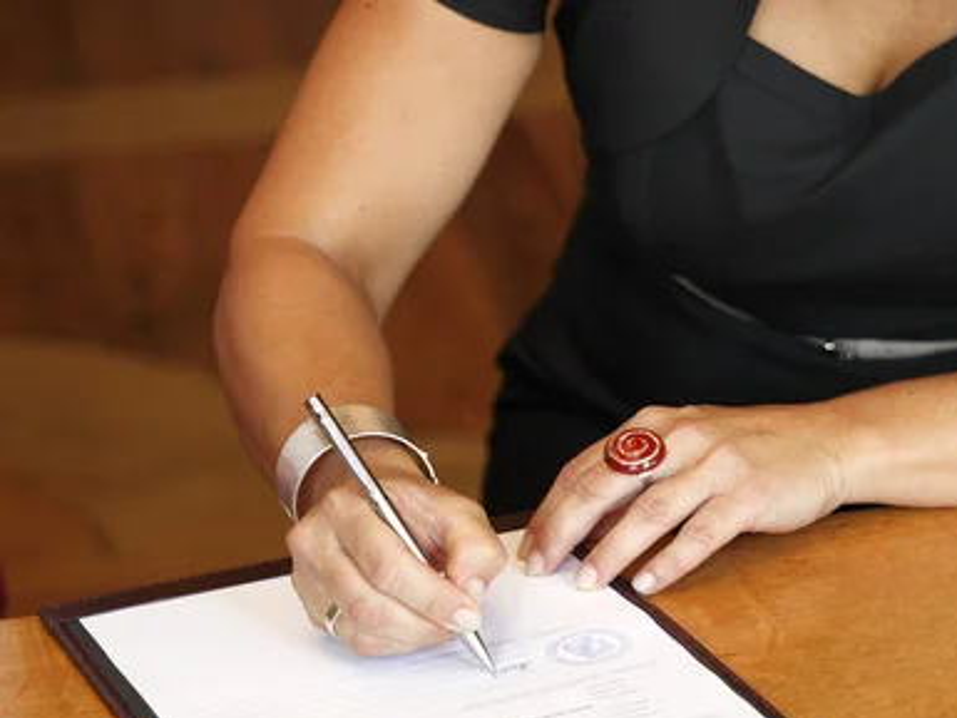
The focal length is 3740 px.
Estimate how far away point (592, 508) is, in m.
1.529
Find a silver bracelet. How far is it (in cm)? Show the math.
Position in the image: (321, 445)
Edges: (274, 470), (401, 426)
Span in the image = √((401 - 274)² + (470 - 426)²) = 134 px
Actual span ≈ 5.8 cm
Depth = focal length × actual span / span in the image = 3740 × 5.8 / 134 = 161.9 cm
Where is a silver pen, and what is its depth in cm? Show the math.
Position in the image: (381, 503)
Edges: (309, 396), (495, 674)
Span in the image = √((495 - 309)² + (674 - 396)²) = 334 px
Actual span ≈ 13.6 cm
Depth = focal length × actual span / span in the image = 3740 × 13.6 / 334 = 152.3 cm
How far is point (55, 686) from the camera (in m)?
1.440
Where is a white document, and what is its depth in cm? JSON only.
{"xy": [426, 714], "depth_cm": 140.9}
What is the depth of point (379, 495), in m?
1.488
